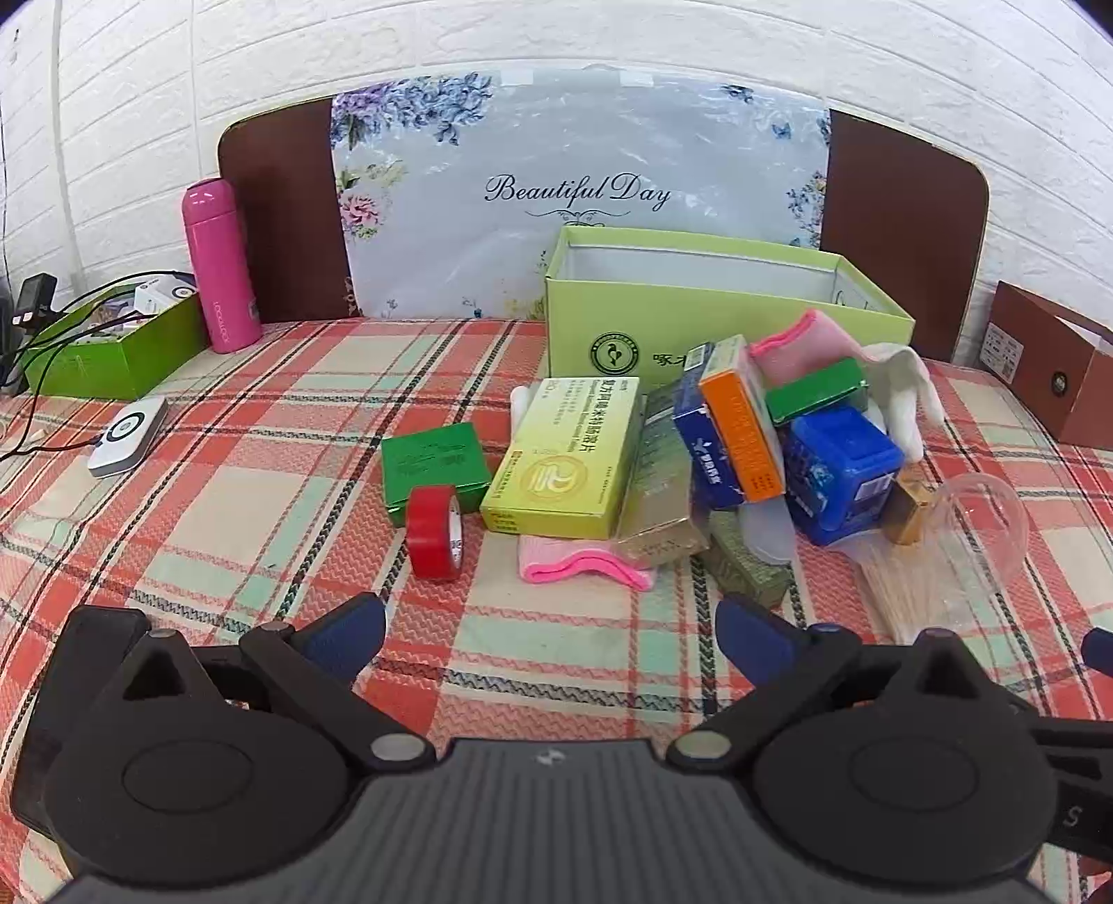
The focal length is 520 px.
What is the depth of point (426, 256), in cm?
48.0
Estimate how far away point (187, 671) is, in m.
0.07
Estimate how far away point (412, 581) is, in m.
0.25
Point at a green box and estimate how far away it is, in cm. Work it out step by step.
Position in the image: (438, 456)
Edges: (383, 484), (485, 463)
Span in the image = sqrt((485 - 383)**2 + (484 - 463)**2) = 104 px
True span ~ 5.8 cm
Depth = focal length * true span / span in the image = 520 * 5.8 / 104 = 29.0 cm
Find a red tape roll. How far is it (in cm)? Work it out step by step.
Position in the image: (435, 528)
Edges: (434, 485), (434, 579)
Span in the image = 579 - 485 = 94 px
True span ~ 4.4 cm
Depth = focal length * true span / span in the image = 520 * 4.4 / 94 = 24.3 cm
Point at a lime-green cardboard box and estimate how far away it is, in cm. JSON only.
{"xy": [631, 300], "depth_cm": 32.5}
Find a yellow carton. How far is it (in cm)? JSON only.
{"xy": [562, 475], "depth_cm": 26.6}
